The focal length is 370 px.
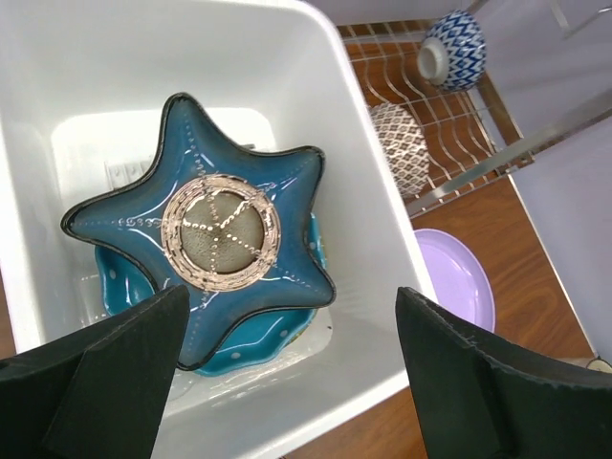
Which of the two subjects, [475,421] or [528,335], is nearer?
[475,421]

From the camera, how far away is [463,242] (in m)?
0.588

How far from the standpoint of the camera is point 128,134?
381 millimetres

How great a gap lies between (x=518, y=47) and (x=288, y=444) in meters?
0.745

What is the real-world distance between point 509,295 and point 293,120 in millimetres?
448

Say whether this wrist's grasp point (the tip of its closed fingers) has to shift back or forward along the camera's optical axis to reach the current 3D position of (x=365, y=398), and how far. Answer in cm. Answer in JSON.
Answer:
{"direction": "forward", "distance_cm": 11.0}

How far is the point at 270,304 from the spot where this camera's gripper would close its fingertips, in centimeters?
17.7

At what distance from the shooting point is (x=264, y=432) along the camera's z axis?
0.793 ft

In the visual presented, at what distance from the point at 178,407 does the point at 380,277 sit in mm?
219

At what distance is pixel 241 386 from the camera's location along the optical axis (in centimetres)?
35.8

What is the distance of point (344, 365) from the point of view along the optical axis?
1.102 feet

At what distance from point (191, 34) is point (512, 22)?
0.609 meters

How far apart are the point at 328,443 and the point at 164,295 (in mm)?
357

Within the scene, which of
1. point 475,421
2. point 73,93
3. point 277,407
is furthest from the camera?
point 73,93

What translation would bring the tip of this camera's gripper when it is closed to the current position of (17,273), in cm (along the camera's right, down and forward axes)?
(-14.9, -0.2, 4.9)

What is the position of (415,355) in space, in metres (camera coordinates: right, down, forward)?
(0.034, 0.040, 0.122)

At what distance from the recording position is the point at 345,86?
0.343m

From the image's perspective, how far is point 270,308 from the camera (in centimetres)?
31.3

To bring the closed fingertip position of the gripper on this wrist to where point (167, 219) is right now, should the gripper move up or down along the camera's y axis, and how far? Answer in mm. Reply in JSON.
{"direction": "up", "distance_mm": 35}

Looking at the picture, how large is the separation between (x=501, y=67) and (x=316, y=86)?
50.9 centimetres

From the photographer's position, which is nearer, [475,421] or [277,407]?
[475,421]

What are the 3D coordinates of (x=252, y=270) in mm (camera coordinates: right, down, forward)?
(-53, 34, 336)

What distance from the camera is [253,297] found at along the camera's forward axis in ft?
1.067

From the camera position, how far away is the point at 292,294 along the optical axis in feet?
1.087

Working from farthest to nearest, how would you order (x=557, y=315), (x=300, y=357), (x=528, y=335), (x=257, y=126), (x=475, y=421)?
(x=557, y=315), (x=528, y=335), (x=257, y=126), (x=300, y=357), (x=475, y=421)

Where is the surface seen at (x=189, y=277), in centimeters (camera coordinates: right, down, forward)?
(-10.4, 3.8, 31.5)

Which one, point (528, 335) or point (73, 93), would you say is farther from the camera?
point (528, 335)
